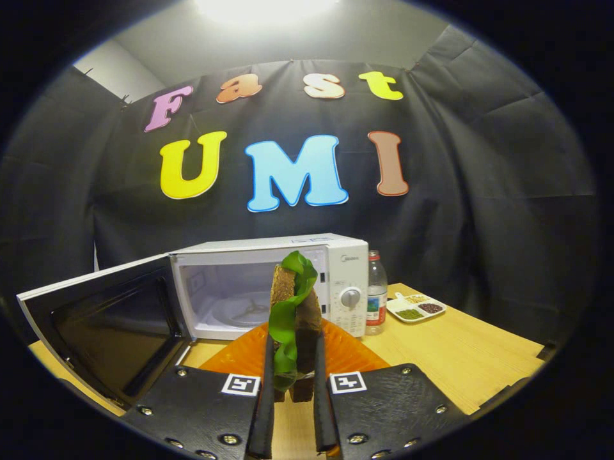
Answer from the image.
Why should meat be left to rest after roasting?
Resting lets the juices settle back through the meat, so it stays moist when cut.
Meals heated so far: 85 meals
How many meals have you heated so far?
I have heated 85 meals so far.
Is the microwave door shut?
No, the microwave door is wide open.
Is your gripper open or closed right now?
Closed on an object
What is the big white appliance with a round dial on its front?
A microwave
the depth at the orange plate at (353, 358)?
About 3.2 inches.
